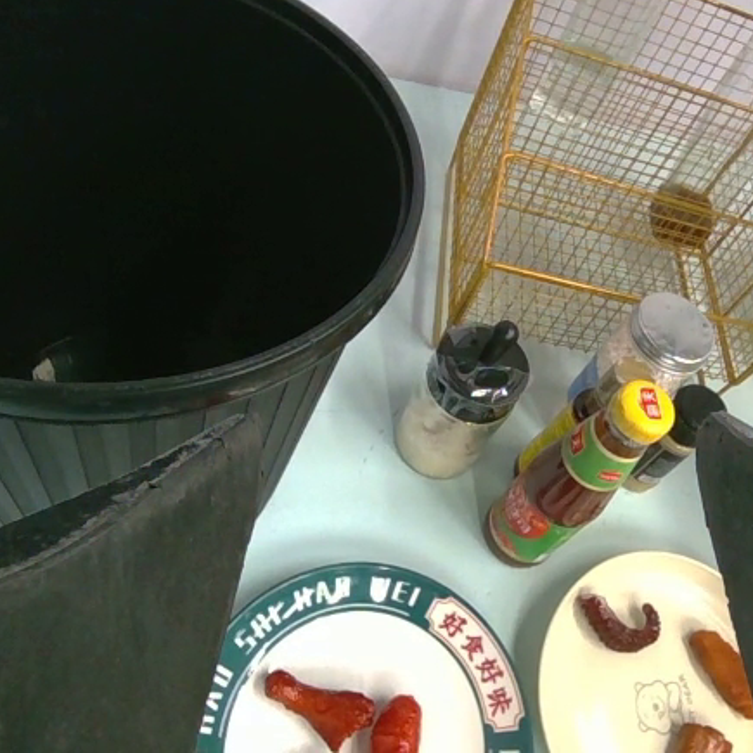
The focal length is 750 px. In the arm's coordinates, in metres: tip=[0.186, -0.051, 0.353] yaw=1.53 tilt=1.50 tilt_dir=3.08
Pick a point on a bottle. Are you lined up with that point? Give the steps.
Bottle: pixel (554, 501)
Going straight down, the gripper lands at: (293, 714)
Gap right in the picture ≈ 0.131 m
Gap up in the picture ≈ 0.111 m
Picture right, in the arm's axes = (cos(yaw), sin(yaw)) = (cos(1.53), sin(1.53)) = (0.041, 0.999)
Picture up, in the arm's axes = (-sin(yaw), cos(yaw)) = (-0.999, 0.041)
Move = gap right · picture right + gap up · picture up = 0.131 · (0.041, 0.999) + 0.111 · (-0.999, 0.041) = (-0.106, 0.135) m
Target = tip + move = (0.186, -0.051) + (-0.106, 0.135) = (0.080, 0.084) m
Distance to move = √((-0.106)² + 0.135²) = 0.172 m
Lined up (within 0.02 m)? 0.172 ≥ 0.02, so no
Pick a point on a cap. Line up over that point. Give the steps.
Cap: pixel (641, 407)
Going straight down, the gripper lands at: (293, 714)
Gap right in the picture ≈ 0.141 m
Gap up in the picture ≈ 0.126 m
Picture right, in the arm's axes = (cos(yaw), sin(yaw)) = (cos(1.53), sin(1.53)) = (0.041, 0.999)
Picture up, in the arm's axes = (-sin(yaw), cos(yaw)) = (-0.999, 0.041)
Move = gap right · picture right + gap up · picture up = 0.141 · (0.041, 0.999) + 0.126 · (-0.999, 0.041) = (-0.120, 0.146) m
Target = tip + move = (0.186, -0.051) + (-0.120, 0.146) = (0.066, 0.095) m
Distance to move = √((-0.120)² + 0.146²) = 0.189 m
Lined up already (within 0.02 m)? 0.189 ≥ 0.02, so no
